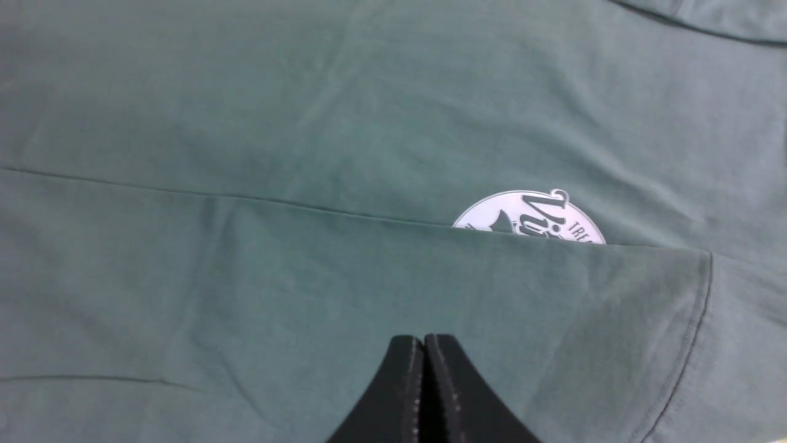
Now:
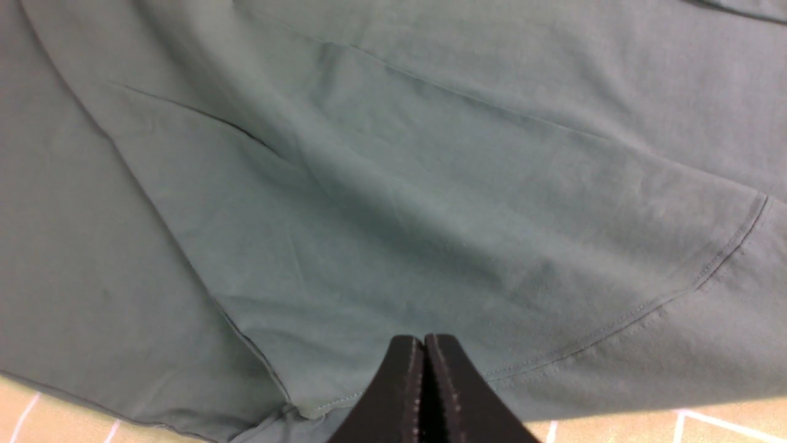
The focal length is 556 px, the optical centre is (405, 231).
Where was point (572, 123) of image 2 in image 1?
[540, 138]
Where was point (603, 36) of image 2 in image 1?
[570, 53]
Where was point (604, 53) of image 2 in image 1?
[571, 69]
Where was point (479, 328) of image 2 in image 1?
hidden
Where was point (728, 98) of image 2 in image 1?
[690, 114]
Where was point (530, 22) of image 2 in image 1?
[499, 38]
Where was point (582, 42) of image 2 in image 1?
[550, 58]
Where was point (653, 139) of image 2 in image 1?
[618, 154]
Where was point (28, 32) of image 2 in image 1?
out of view
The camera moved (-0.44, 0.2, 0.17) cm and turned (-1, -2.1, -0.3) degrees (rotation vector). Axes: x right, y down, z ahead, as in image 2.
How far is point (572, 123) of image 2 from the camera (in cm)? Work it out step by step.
In image 1: (540, 138)
Lens distortion: small
With the camera's turn undone = (540, 138) rotated by (1, 2.1, 0.3) degrees = (563, 128)
Shift in x = 563 − 572 = -9 px, too small to triangulate
Estimated depth ≈ 30.5 cm
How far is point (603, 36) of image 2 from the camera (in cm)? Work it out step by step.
In image 1: (570, 53)
Lens distortion: small
With the camera's turn undone = (570, 53) rotated by (1, 2.1, 0.3) degrees = (594, 41)
Shift in x = 594 − 603 = -9 px, too small to triangulate
Estimated depth ≈ 32.6 cm
